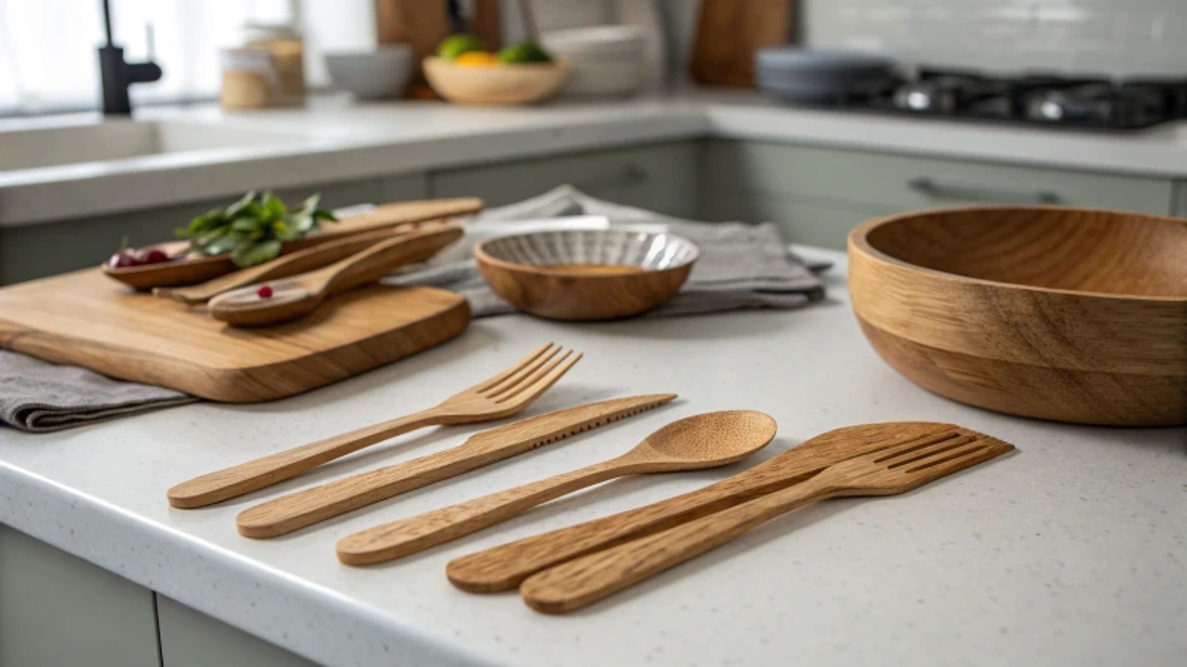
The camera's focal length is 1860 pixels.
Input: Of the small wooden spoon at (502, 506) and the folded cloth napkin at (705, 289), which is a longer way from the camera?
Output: The folded cloth napkin.
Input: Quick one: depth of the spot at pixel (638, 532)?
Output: 657 mm.
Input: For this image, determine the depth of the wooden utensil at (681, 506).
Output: 672 mm.
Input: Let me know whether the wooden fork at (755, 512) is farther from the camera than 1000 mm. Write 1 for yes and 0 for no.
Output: 0
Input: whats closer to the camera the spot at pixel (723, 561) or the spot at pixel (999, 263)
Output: The spot at pixel (723, 561).
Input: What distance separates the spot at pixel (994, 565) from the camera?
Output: 650 mm.
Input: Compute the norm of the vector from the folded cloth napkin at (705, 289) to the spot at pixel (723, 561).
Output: 349 mm.
